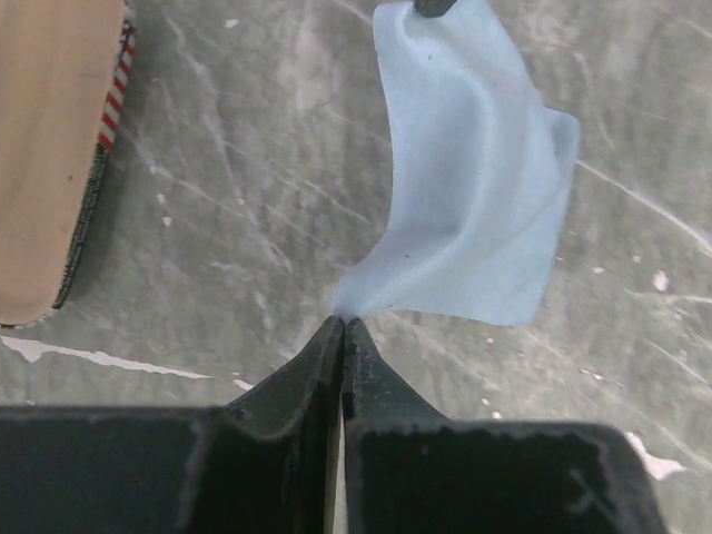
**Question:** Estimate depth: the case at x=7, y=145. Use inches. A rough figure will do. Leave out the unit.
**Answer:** 9

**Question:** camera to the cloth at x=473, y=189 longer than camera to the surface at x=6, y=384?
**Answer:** No.

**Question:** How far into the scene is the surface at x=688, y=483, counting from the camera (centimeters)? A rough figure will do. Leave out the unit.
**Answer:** 22

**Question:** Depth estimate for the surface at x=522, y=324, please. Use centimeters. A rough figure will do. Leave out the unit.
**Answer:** 22

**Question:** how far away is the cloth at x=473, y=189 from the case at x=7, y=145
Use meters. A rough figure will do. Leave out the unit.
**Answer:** 0.21

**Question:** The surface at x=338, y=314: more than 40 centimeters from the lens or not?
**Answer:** No.

